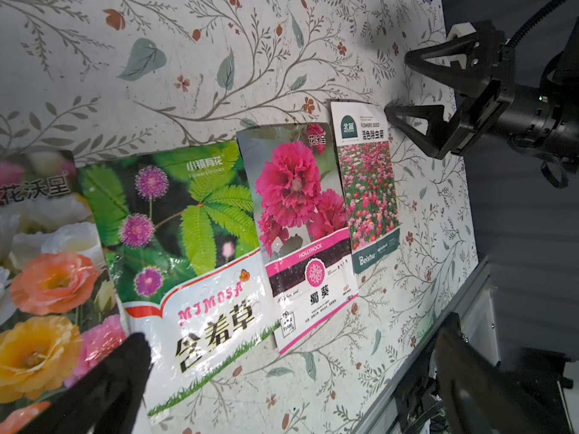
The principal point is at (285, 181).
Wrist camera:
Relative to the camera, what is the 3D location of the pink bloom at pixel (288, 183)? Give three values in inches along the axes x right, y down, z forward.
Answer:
[0.1, 0.0, 10.1]
